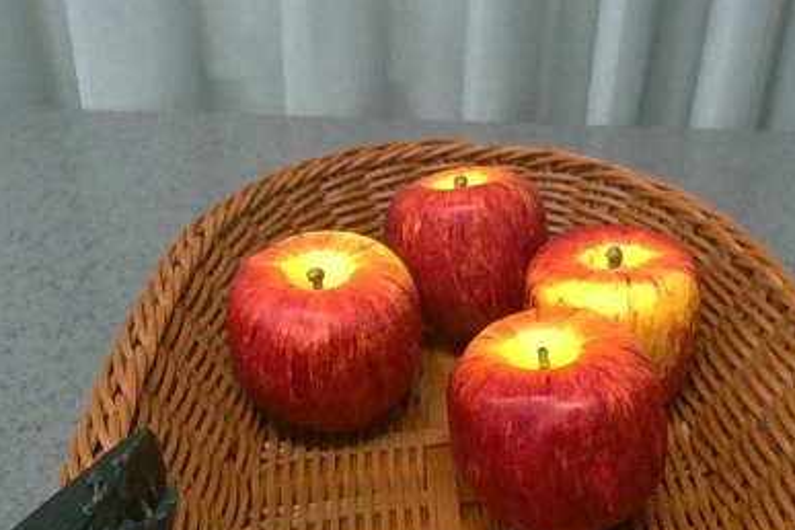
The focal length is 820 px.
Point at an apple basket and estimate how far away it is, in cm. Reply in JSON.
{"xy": [177, 298], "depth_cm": 29.6}
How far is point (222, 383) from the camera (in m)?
0.30
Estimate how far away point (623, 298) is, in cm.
28.7
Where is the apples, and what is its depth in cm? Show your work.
Pixel: (555, 422)
Endpoints: (450, 425), (666, 425)
Span in the image = 666 - 450 = 216 px
True span ≈ 6.7 cm
Depth = focal length · true span / span in the image = 820 · 6.7 / 216 = 25.4 cm
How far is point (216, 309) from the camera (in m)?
0.32
